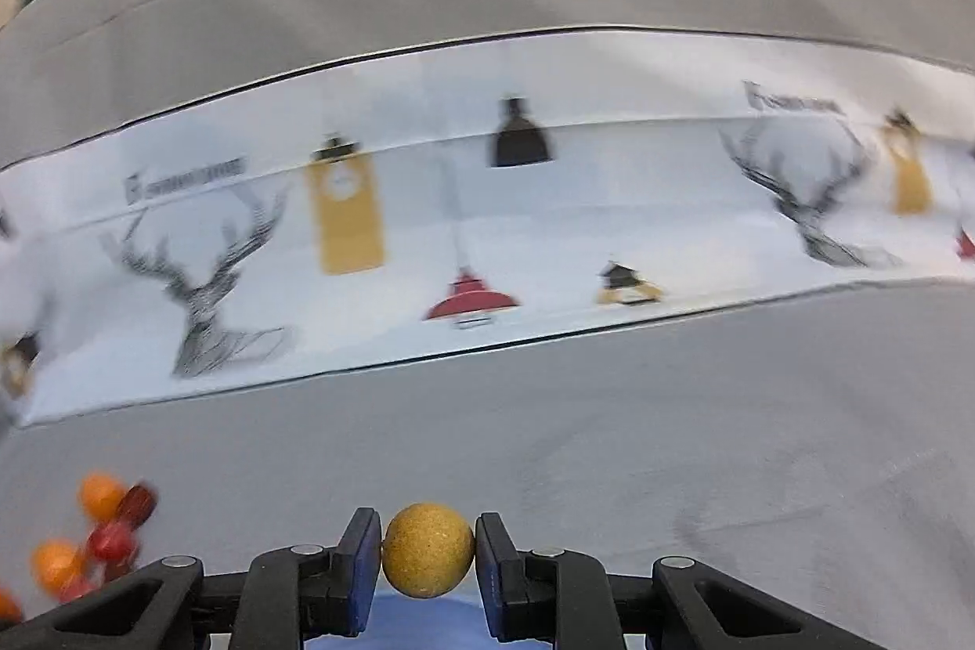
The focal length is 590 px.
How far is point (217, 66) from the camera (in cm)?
47.0
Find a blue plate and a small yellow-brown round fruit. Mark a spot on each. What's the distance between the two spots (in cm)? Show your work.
Blue plate: pixel (427, 642), depth ≈ 25.0 cm
Small yellow-brown round fruit: pixel (427, 550), depth ≈ 12.9 cm
Gap across the image ≈ 8.0 cm
Depth gap = 25.0 - 12.9 = 12.1 cm
Distance = √(gap across the image² + depth gap²) = √(8.0² + 12.1²) = 14.5 cm
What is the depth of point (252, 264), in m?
0.533
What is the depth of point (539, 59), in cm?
45.7
